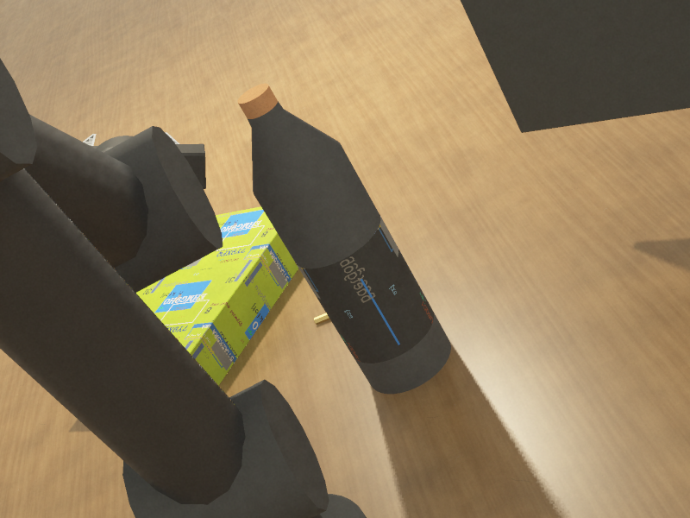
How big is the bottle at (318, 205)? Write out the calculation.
True size ~ 31.7 cm
Opposite edges: (249, 89), (425, 382)
Size in the image = sqrt((425 - 249)**2 + (382 - 89)**2) = 342 px
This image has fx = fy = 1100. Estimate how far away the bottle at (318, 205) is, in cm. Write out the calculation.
Depth = focal length * true size / size in the image = 1100 * 31.7 / 342 = 102.0 cm
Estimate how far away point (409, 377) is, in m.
1.026
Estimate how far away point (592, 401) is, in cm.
90.4
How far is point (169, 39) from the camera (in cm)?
257.4
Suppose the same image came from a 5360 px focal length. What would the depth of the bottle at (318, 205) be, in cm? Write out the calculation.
Depth = focal length * true size / size in the image = 5360 * 31.7 / 342 = 496.8 cm
